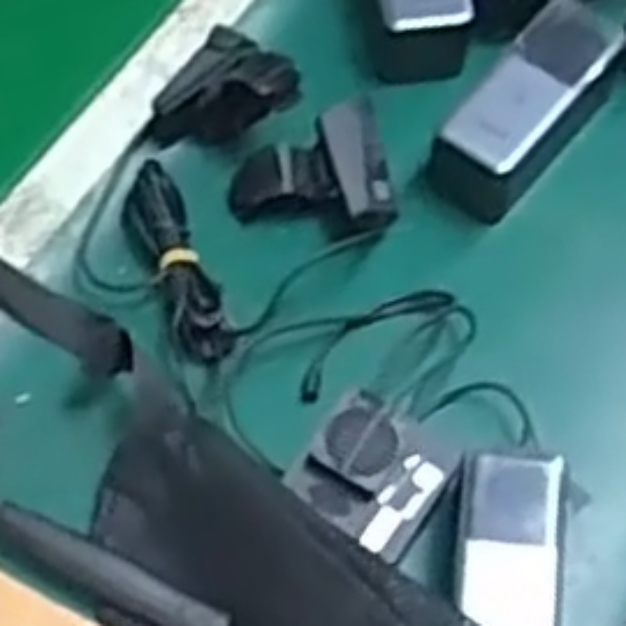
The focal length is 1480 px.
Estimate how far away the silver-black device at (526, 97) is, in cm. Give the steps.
Edge pixels: (603, 16), (446, 202)
Physical span ≈ 14.1 cm
Apparent span = √((603 - 446)² + (202 - 16)²) = 243 px
Distance from the camera = focal length × physical span / apparent span = 1480 × 14.1 / 243 = 85.9 cm
